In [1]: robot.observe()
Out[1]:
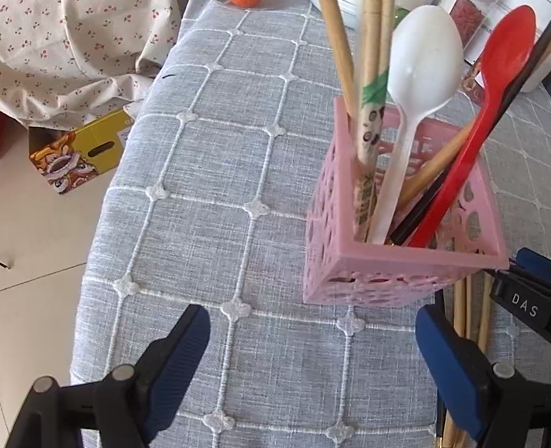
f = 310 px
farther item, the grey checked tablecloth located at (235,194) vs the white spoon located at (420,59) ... grey checked tablecloth
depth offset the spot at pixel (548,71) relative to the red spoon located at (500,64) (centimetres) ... 17.6
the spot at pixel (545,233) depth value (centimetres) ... 22.6
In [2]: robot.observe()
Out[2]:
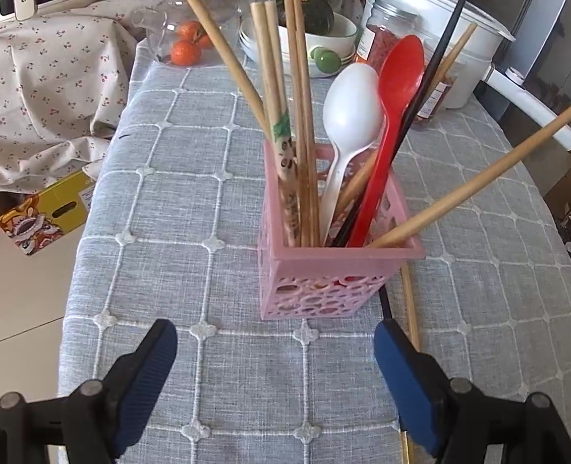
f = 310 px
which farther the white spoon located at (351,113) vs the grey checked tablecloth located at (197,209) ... grey checked tablecloth
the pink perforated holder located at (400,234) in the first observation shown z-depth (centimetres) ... 15.2
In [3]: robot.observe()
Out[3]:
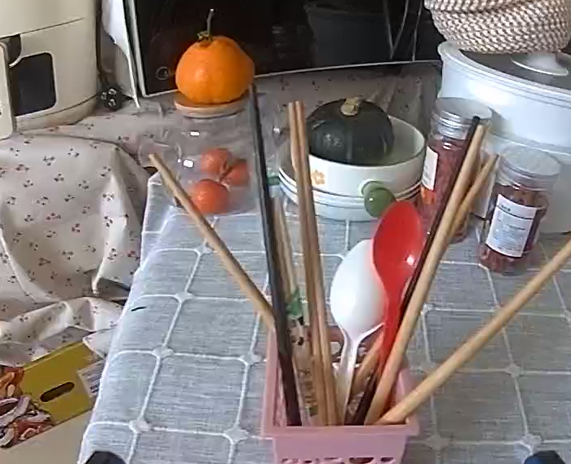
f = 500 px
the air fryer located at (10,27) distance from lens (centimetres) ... 50.3
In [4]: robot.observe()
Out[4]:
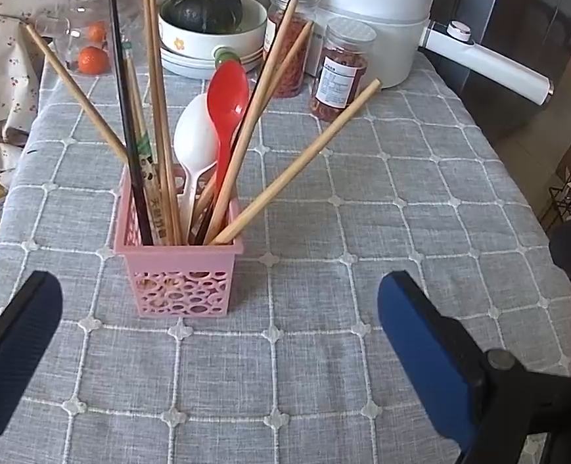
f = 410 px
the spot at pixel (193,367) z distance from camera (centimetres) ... 28.2
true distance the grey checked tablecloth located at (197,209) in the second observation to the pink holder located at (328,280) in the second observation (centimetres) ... 13.7
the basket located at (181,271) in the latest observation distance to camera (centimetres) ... 25.1
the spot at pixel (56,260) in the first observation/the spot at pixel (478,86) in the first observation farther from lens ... spot at pixel (56,260) in the first observation
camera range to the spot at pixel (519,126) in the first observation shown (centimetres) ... 29.2
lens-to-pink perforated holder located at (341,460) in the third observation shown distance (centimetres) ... 23.9
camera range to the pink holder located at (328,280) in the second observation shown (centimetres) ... 16.1
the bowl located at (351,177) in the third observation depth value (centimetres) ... 49.8
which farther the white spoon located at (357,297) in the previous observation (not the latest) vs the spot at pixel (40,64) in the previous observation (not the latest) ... spot at pixel (40,64) in the previous observation (not the latest)
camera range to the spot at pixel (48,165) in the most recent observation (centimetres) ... 36.2
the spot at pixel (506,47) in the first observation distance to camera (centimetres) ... 8.7
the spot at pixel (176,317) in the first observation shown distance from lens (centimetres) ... 17.3
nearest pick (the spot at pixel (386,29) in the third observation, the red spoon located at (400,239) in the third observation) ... red spoon located at (400,239) in the third observation
